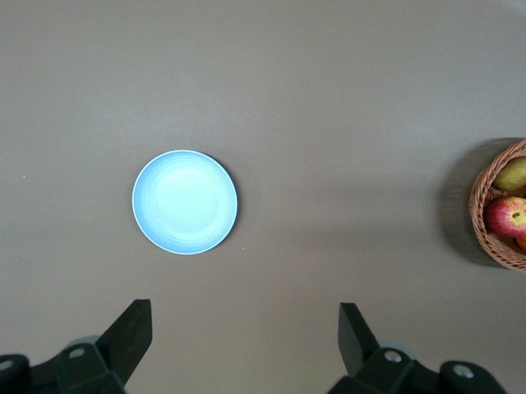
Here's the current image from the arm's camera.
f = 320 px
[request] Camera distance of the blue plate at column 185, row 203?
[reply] 0.616 meters.
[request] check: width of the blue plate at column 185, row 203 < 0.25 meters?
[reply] Yes.
